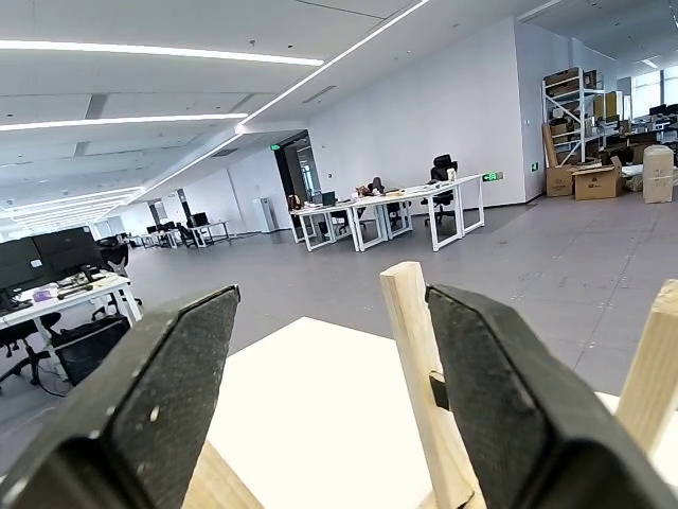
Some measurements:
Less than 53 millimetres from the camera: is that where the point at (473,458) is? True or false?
false
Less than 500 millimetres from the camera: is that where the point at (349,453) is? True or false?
true
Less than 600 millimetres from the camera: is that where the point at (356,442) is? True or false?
true
